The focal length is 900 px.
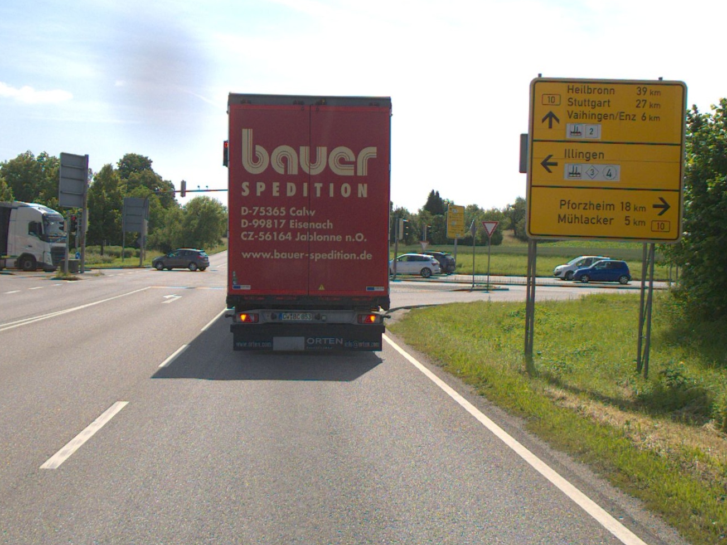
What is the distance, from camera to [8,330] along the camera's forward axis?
17.2m

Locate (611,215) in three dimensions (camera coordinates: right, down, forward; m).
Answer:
(4.05, -0.89, 14.88)

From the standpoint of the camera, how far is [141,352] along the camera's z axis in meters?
14.1

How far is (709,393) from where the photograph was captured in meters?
12.6

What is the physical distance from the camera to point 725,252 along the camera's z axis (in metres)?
16.1

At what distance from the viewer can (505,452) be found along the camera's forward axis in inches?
287

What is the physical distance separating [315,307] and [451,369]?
400 cm

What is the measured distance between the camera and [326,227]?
13989 millimetres

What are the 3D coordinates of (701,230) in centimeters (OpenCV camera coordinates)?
(633, -75, 1717)

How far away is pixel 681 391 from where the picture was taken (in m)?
12.9

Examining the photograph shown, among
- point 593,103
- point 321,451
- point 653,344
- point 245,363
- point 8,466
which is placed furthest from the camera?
point 653,344

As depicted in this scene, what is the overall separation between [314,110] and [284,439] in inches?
289

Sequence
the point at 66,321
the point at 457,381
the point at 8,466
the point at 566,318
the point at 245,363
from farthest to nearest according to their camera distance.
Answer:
the point at 566,318, the point at 66,321, the point at 245,363, the point at 457,381, the point at 8,466

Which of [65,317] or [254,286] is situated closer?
[254,286]

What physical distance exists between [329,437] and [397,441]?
22.8 inches

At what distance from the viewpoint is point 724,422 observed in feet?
37.1

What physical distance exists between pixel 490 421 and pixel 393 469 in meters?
2.28

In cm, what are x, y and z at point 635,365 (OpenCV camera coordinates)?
(466, 152, 1570)

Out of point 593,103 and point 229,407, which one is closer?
point 229,407

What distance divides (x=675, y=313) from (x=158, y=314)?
12698 mm

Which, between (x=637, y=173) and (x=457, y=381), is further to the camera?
(x=637, y=173)

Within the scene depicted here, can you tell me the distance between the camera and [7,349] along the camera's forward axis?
1410cm

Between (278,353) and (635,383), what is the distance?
18.0 feet
